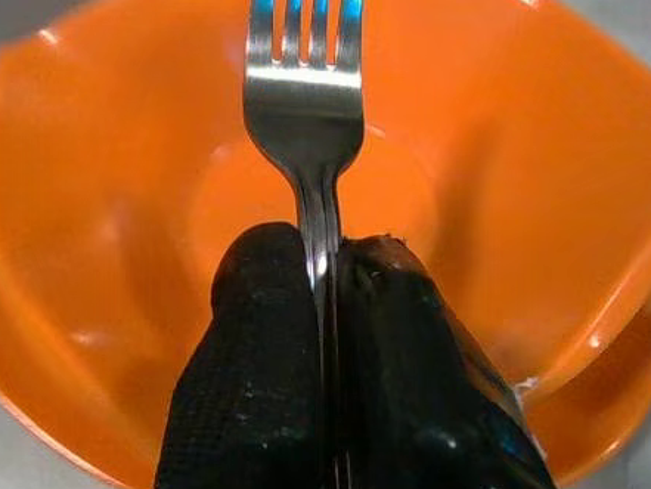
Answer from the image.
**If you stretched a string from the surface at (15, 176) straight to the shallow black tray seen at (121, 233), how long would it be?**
I can't tell, because I don't see any shallow black tray.

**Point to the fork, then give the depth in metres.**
(304, 110), 0.118 metres

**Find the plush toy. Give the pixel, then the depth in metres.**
I can't find the plush toy in this picture.

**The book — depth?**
This photo doesn't show any book.

